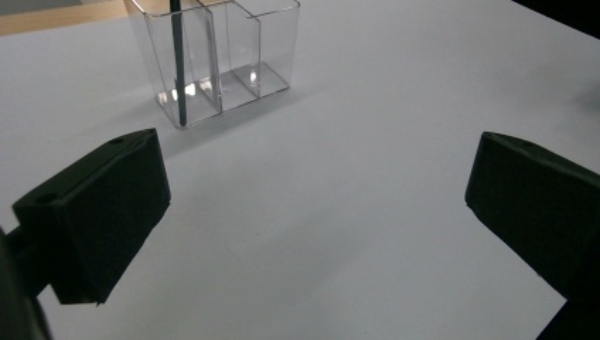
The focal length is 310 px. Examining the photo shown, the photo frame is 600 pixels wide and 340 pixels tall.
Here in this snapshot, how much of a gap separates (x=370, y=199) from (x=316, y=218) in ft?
0.161

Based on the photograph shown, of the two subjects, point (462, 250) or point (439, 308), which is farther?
point (462, 250)

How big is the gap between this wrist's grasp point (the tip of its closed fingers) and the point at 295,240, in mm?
123

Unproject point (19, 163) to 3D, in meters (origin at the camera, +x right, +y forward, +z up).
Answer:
(-0.213, 0.232, 0.005)

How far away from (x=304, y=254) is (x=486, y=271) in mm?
130

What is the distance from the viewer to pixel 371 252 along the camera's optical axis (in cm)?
21.8

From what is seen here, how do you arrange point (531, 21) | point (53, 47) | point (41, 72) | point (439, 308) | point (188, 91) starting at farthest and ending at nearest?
1. point (531, 21)
2. point (53, 47)
3. point (41, 72)
4. point (188, 91)
5. point (439, 308)

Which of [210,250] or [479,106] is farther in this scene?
[479,106]

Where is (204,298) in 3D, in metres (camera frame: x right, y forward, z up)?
(-0.058, 0.186, -0.078)

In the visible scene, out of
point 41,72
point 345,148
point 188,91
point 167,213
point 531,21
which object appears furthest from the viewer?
point 531,21

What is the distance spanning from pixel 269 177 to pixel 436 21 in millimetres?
399

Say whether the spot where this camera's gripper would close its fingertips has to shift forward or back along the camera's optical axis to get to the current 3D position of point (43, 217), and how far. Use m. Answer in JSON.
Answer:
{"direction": "back", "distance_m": 0.055}

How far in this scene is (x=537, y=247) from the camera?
0.070 meters

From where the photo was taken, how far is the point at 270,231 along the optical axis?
22.0 cm

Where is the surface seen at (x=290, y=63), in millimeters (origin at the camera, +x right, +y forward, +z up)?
(-9, 302, 105)

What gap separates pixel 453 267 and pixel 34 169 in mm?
317

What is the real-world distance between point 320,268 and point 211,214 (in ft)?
0.284

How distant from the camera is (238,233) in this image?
0.708 feet

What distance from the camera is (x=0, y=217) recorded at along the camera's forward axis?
20.3 centimetres

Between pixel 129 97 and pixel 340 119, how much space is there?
20.5 centimetres

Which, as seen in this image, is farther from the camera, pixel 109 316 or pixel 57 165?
pixel 57 165

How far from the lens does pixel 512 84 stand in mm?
381

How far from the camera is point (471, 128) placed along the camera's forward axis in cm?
31.7

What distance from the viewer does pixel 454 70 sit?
0.386 m

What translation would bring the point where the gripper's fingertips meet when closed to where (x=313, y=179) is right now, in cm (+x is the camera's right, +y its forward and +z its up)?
(0.6, 14.6, -1.2)

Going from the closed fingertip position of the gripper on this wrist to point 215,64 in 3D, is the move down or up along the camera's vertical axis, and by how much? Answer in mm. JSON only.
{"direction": "up", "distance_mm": 80}

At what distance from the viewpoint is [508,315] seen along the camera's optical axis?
0.656 feet
